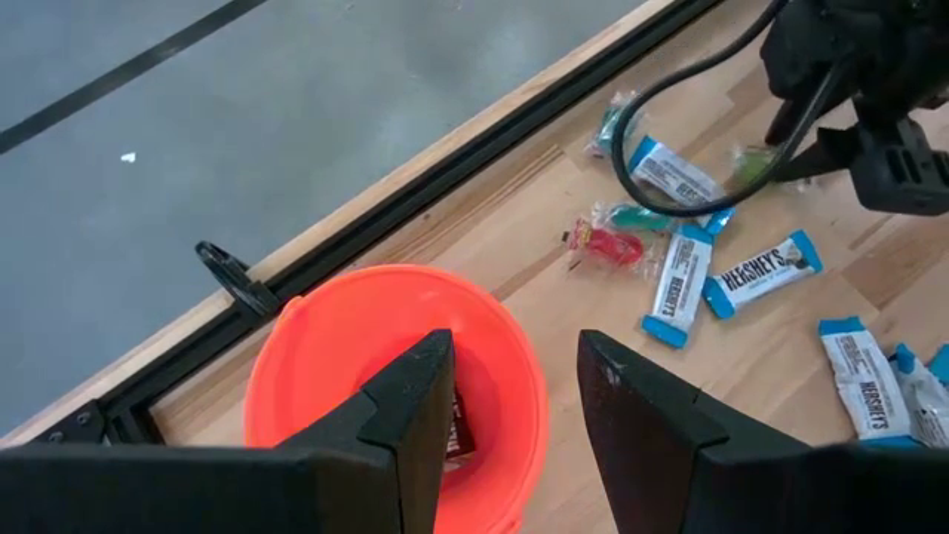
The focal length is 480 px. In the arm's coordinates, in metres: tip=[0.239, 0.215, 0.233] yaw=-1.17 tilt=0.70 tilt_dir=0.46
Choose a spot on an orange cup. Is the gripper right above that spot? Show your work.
Orange cup: at (341, 334)
Going straight down, the gripper lands at: (511, 405)
Offset right in the image ≈ -0.094 m
Offset up in the image ≈ 0.040 m
Image right, in the arm's axes = (cos(yaw), sin(yaw)) = (cos(-1.17), sin(-1.17)) = (0.390, -0.921)
Image up, in the arm's axes = (-sin(yaw), cos(yaw)) = (0.921, 0.390)
Move = offset right × image right + offset up × image up = -0.094 × (0.390, -0.921) + 0.040 × (0.921, 0.390) = (0.000, 0.102) m
New position = tip + move = (0.239, 0.215) + (0.000, 0.102) = (0.239, 0.317) m
Length of the move = √(0.000² + 0.102²) = 0.102 m
Lined up (within 0.02 m)? 0.102 ≥ 0.02, so no
